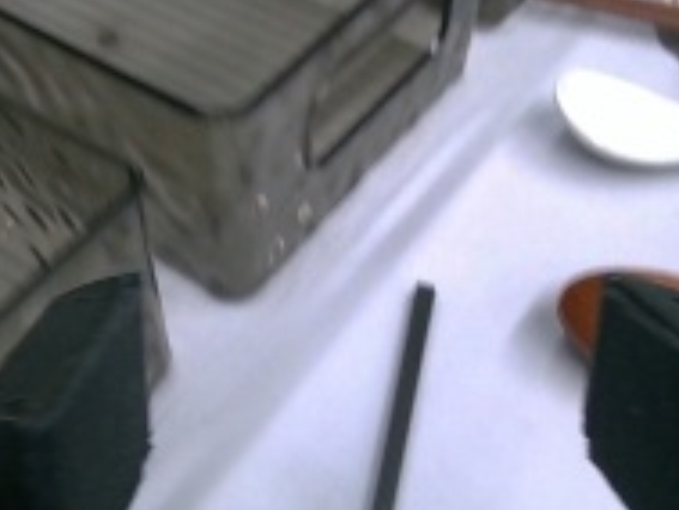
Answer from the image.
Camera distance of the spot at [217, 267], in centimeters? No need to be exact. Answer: 23
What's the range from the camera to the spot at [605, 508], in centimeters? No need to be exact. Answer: 21
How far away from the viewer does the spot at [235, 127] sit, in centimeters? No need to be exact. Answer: 19
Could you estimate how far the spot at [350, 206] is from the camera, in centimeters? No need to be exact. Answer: 27
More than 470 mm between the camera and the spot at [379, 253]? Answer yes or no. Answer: No.
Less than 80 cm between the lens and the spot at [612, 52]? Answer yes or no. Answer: Yes.
